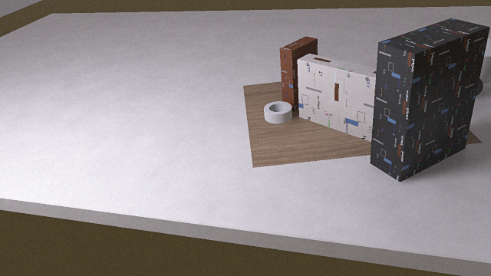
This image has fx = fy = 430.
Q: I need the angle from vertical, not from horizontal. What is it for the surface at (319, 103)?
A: 0 degrees
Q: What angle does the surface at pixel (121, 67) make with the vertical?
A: 90 degrees
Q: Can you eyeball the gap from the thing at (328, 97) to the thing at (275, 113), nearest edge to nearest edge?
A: 0.013 m
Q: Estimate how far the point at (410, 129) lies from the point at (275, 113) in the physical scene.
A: 0.264 m
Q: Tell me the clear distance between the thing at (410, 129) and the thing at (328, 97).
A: 0.035 m
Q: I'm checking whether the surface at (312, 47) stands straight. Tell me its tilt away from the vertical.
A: 0 degrees
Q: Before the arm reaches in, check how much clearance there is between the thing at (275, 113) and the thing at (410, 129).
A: 0.184 m
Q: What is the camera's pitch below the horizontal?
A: 31 degrees
